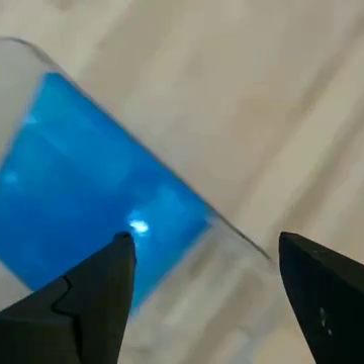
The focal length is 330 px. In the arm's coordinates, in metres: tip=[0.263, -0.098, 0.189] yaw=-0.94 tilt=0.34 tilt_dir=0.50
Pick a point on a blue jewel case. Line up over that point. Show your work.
Blue jewel case: pixel (86, 207)
Spot straight below the gripper: (176, 201)
Error right in the image ≈ -0.087 m
Error up in the image ≈ -0.004 m
Image right, in the arm's axes = (cos(yaw), sin(yaw)) = (cos(-0.94), sin(-0.94)) = (0.590, -0.808)
Image up, in the arm's axes = (-sin(yaw), cos(yaw)) = (0.808, 0.590)
Move = error right * image right + error up * image up = -0.087 * (0.590, -0.808) + (-0.004) * (0.808, 0.590) = (-0.055, 0.068) m
Target = tip + move = (0.263, -0.098) + (-0.055, 0.068) = (0.208, -0.030) m
Distance to move = sqrt((-0.055)^2 + 0.068^2) = 0.087 m
Lined up already (within 0.02 m)? 0.087 >= 0.02, so no
